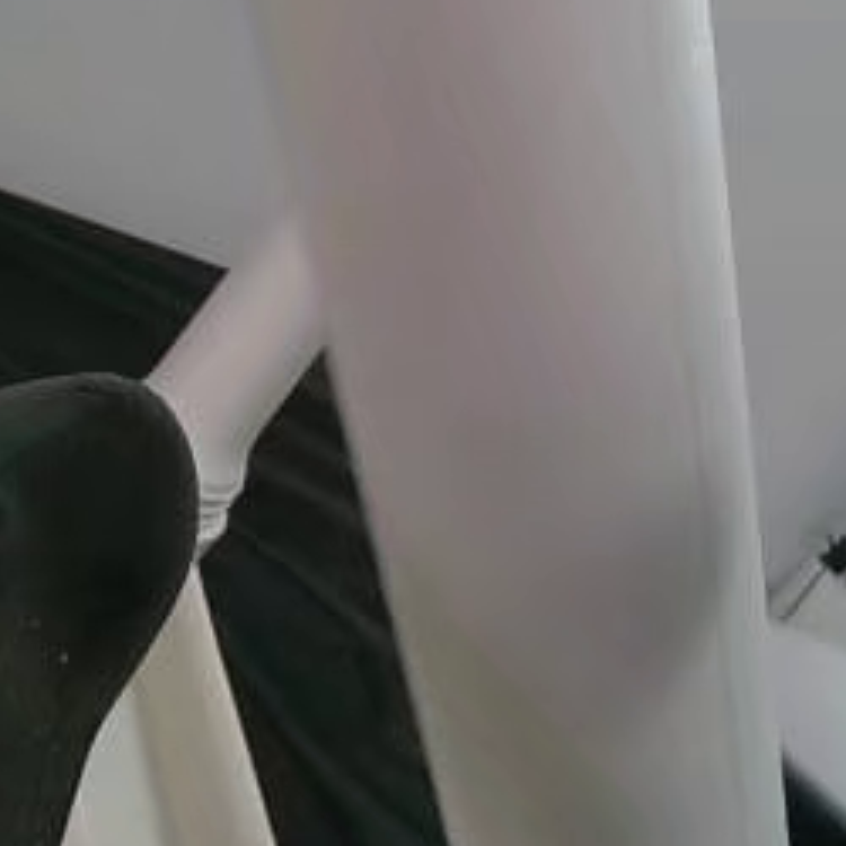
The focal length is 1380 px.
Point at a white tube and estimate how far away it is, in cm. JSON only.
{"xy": [519, 25], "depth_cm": 8.6}
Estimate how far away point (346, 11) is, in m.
0.087
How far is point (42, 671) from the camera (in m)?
0.074
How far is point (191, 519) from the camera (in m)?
0.096
